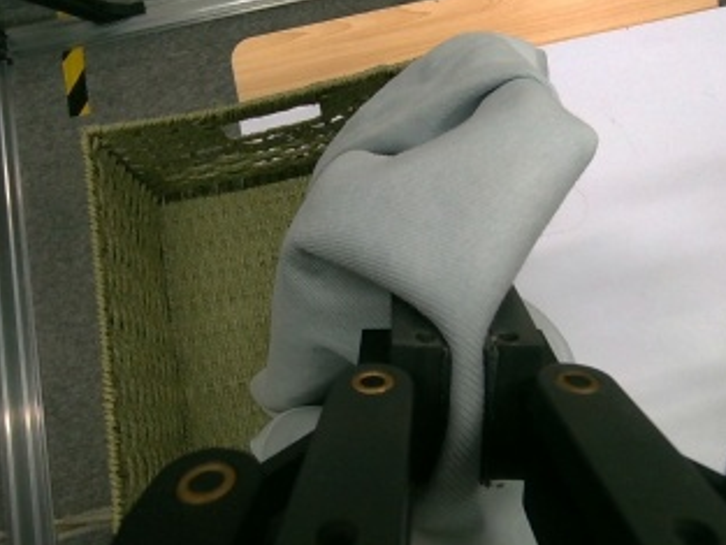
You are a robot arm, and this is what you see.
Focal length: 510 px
Query: For this image, determine the depth of the point at 244,376.
Result: 43.8 cm
Query: For this image, determine the depth of the point at 608,242.
Result: 44.8 cm
Query: For this image, determine the depth of the point at 156,131.
Result: 39.0 cm
Query: For this image, determine the depth of the point at 237,70.
Result: 53.4 cm
Query: For this image, determine the depth of the point at 643,395.
Result: 41.6 cm
Query: For this image, determine the depth of the point at 242,182.
Result: 47.2 cm
Query: How far into the scene is the point at 499,376, counting from the camera?
Result: 8.1 cm
Query: Give the 3D distance separating the point at 499,376 and the point at 244,376.
Result: 38.4 cm
